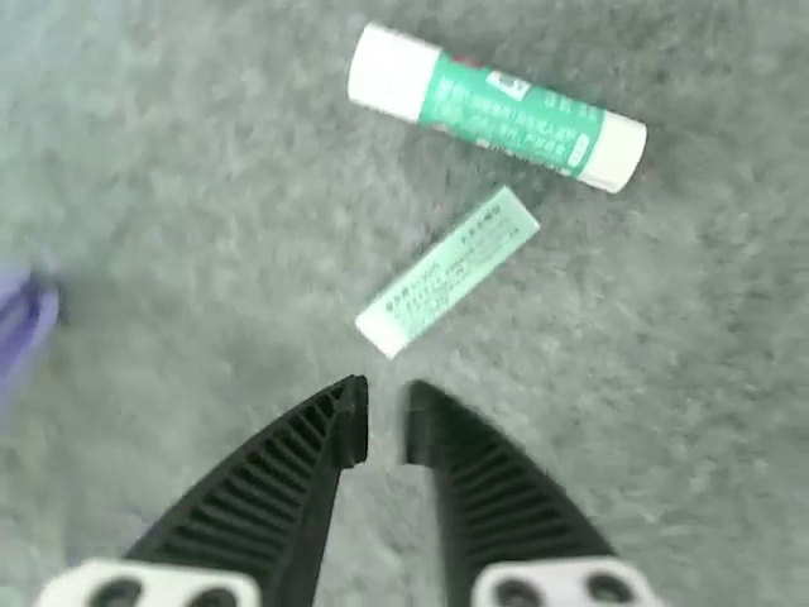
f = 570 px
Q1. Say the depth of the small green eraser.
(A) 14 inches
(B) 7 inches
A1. B

